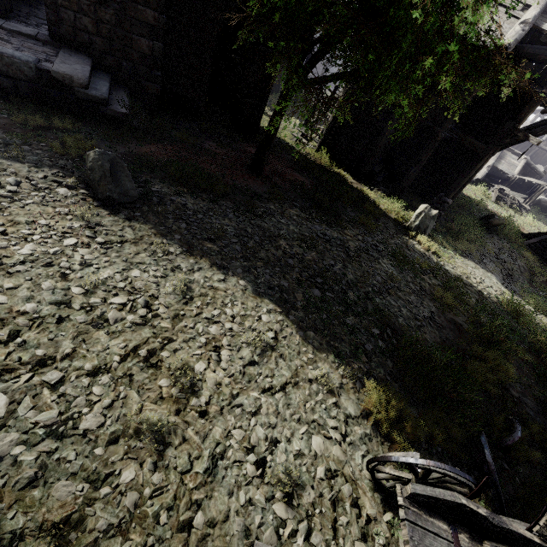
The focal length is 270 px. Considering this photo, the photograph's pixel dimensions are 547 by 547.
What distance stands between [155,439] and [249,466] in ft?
3.76

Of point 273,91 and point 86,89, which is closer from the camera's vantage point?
point 86,89

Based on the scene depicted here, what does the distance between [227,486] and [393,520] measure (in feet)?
7.17

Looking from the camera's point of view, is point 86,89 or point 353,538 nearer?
point 353,538

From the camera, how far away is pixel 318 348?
16.8 ft

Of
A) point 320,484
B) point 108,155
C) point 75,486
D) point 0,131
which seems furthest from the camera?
point 0,131

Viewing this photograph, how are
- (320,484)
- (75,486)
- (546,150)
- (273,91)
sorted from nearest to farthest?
(75,486)
(320,484)
(273,91)
(546,150)

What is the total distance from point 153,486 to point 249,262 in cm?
422

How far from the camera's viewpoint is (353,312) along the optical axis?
6.33 meters

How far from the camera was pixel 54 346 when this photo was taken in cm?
337

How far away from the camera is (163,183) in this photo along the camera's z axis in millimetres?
7160

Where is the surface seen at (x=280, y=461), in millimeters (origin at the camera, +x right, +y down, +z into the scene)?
(91, 2351, 3412)

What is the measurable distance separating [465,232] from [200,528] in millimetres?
18307

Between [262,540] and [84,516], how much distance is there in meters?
1.73

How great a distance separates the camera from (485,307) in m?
9.52

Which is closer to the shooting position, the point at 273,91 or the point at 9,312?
the point at 9,312

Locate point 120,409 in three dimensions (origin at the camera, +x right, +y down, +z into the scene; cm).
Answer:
(-177, 157, 315)

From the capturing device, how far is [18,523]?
2.28 meters

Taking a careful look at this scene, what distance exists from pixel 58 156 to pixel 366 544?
29.7 ft

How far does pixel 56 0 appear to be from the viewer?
8.22m

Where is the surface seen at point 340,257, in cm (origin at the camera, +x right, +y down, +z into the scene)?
(199, -47, 812)

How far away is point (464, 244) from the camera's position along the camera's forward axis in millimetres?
14523

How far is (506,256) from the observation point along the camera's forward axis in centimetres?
1606
